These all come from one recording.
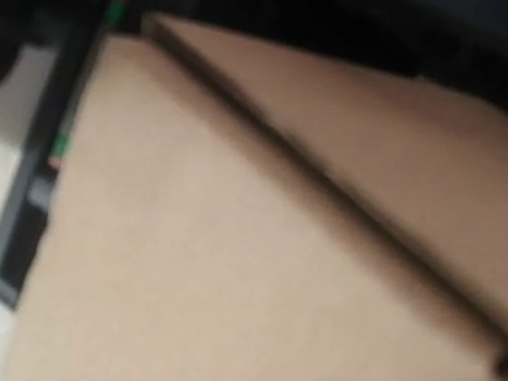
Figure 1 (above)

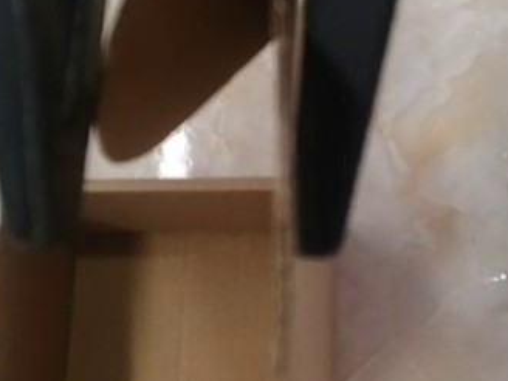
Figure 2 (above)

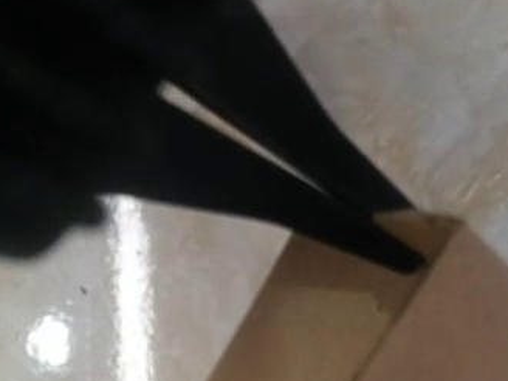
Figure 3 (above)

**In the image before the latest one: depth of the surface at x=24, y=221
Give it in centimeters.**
Approx. 8.4 centimeters

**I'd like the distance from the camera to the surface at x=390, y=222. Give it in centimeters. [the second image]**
Approx. 29.0 centimeters

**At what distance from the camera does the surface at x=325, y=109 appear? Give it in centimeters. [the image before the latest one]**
Approx. 7.7 centimeters

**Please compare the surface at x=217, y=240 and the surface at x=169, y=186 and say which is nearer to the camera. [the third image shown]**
The surface at x=169, y=186

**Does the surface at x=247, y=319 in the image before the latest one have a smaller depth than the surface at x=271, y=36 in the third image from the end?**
No

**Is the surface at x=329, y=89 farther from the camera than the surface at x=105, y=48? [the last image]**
Yes

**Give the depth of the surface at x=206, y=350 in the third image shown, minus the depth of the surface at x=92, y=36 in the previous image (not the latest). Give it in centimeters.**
16.3 centimeters

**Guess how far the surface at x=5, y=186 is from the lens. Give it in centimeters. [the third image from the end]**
Approx. 35.8 centimeters

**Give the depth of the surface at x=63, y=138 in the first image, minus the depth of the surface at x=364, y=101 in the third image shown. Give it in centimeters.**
-15.3 centimeters

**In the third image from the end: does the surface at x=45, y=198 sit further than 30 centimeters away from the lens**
No

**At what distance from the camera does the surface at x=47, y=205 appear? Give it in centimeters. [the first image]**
Approx. 12.3 centimeters

